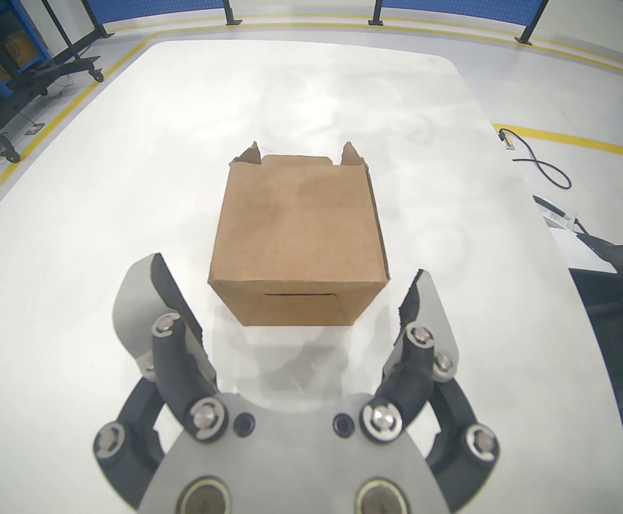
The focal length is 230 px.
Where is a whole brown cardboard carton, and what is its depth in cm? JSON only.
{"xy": [299, 254], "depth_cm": 10.6}
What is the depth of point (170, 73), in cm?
37.2
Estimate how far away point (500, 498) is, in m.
0.118
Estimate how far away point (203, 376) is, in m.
0.074
